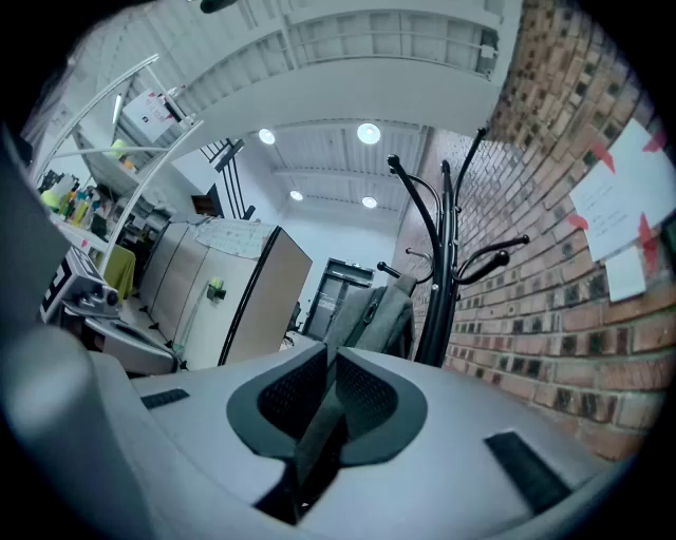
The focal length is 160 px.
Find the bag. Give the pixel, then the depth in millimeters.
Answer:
[386, 311], 207 millimeters

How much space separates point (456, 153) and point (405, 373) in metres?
1.77

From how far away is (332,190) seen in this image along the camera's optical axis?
5056 mm

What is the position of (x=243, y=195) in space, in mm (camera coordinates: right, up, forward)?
(-2564, 1996, 3775)

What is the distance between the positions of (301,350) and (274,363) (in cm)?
2.3

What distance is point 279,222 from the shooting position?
5.47 meters

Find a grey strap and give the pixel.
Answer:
(318, 427)

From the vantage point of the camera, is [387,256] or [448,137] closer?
[448,137]

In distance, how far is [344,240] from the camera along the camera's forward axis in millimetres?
4937

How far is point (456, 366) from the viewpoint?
543 mm

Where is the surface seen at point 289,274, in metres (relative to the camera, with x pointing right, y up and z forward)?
(-0.512, -0.068, 1.681)

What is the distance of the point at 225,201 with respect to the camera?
9.931 ft

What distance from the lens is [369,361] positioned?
0.08 meters

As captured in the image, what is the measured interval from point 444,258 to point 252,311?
1450mm

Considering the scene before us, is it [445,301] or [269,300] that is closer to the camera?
[445,301]

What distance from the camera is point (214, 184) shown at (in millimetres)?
2570

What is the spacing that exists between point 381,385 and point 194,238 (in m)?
2.34

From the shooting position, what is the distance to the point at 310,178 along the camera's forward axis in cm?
479.4

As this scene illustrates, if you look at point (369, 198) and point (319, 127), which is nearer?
point (319, 127)
